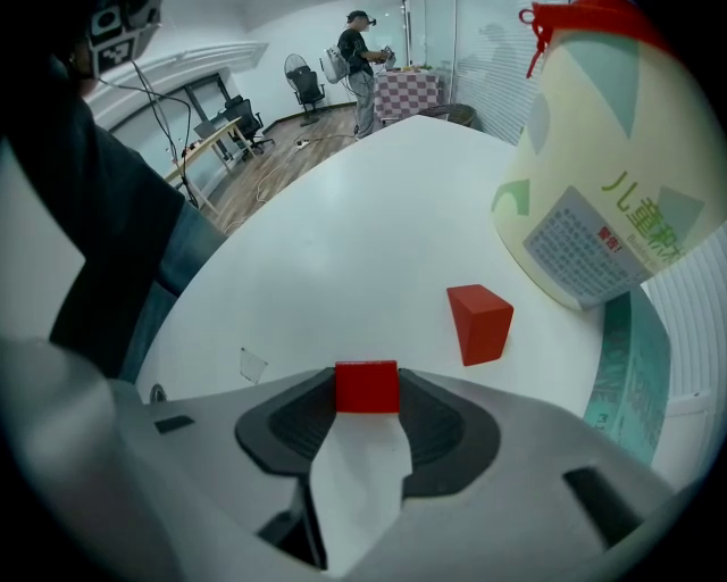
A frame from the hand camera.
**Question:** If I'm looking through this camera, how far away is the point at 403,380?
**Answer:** I'd estimate 9.0 centimeters.

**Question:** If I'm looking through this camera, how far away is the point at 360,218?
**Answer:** I'd estimate 16.5 centimeters.

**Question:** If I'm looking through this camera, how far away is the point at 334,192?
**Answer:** I'd estimate 18.9 centimeters.

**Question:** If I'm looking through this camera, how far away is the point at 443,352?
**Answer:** I'd estimate 10.6 centimeters.

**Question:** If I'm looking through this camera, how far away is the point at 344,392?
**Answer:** I'd estimate 9.6 centimeters.

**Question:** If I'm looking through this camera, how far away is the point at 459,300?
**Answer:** I'd estimate 10.2 centimeters.

